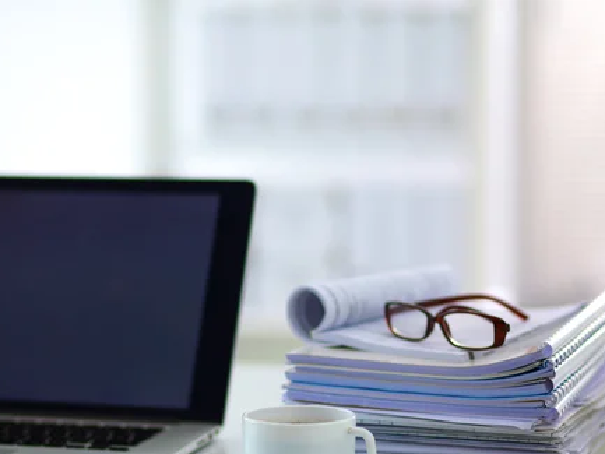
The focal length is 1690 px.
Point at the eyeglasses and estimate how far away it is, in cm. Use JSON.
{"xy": [452, 321], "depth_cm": 150.3}
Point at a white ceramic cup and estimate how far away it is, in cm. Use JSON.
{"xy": [302, 449], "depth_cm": 125.0}
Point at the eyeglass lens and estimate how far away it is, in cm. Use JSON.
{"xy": [470, 330], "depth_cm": 144.4}
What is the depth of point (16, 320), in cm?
158.5
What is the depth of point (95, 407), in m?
1.537
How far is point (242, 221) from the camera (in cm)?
155.3
